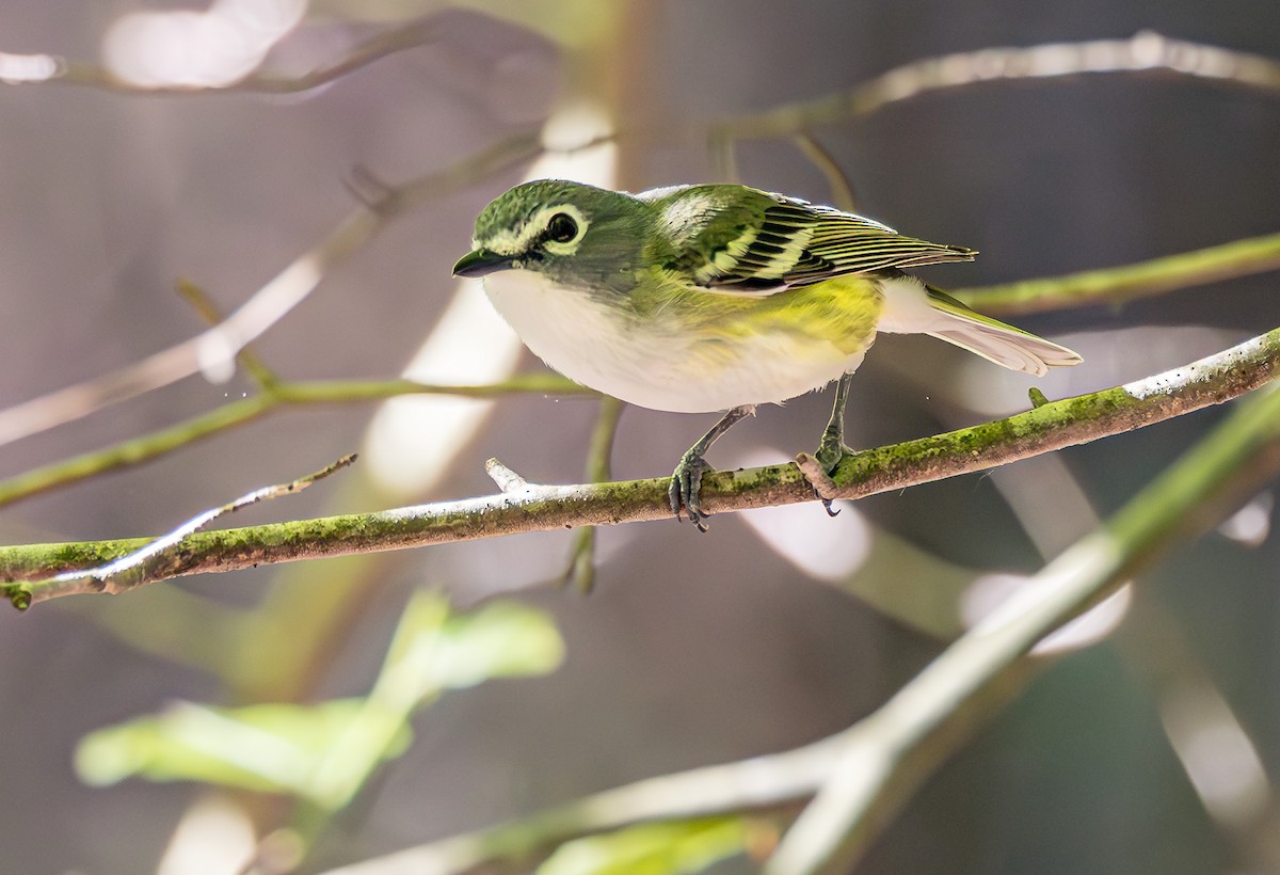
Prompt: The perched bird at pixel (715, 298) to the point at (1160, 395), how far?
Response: 8.5 cm.

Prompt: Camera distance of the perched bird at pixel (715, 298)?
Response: 30.8 cm.

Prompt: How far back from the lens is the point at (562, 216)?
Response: 28.9 cm.

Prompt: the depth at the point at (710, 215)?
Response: 31.8 cm.

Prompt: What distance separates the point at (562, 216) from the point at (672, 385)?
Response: 3.7 cm.

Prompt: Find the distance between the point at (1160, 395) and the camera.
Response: 28.9 cm.

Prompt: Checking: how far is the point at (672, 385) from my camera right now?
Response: 28.8 cm.

